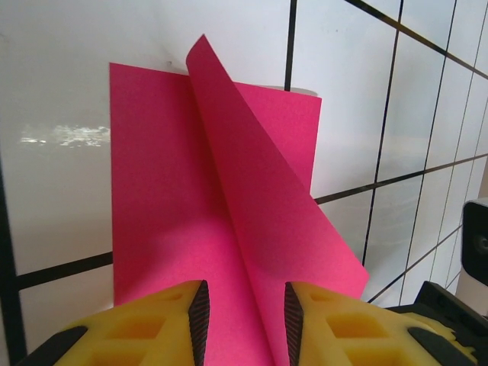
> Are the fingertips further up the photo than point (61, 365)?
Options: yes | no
yes
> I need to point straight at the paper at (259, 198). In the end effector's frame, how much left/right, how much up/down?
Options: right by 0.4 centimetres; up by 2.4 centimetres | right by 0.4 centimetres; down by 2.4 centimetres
right by 0.4 centimetres; up by 2.4 centimetres
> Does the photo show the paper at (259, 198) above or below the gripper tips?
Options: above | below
above
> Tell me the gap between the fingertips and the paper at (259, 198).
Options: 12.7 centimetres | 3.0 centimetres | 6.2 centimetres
3.0 centimetres
